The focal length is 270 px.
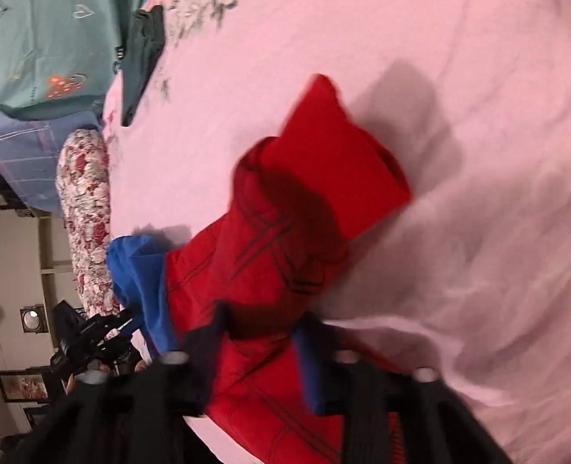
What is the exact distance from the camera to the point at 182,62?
0.257 m

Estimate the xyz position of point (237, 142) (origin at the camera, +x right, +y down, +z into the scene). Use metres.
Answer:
(-0.034, -0.066, 0.186)

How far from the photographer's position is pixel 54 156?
871mm

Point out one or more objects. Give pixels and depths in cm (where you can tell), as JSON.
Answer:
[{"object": "red legs", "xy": [307, 200], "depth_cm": 9.9}, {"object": "teal heart-print blanket", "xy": [25, 34]}, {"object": "folded dark garment", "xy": [142, 56], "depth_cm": 31.1}, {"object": "floral bolster", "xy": [88, 217], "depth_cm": 74.5}]

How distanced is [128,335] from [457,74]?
495 millimetres

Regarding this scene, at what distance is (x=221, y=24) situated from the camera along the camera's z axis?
19.3 cm

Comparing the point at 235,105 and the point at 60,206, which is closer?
the point at 235,105

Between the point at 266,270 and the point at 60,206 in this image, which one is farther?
the point at 60,206

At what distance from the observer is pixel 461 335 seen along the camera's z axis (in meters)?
0.084

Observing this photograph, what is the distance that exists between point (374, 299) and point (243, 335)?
62 mm

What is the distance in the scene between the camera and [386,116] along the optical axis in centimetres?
10.9

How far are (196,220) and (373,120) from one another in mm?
182

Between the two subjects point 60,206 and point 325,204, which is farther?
point 60,206

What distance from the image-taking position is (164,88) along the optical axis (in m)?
0.306

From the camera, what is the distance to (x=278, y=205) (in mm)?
97

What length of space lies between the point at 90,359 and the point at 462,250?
1.457ft

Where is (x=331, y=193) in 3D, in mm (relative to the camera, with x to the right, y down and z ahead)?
(17, -14, 98)

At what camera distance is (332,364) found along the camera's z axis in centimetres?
7.4
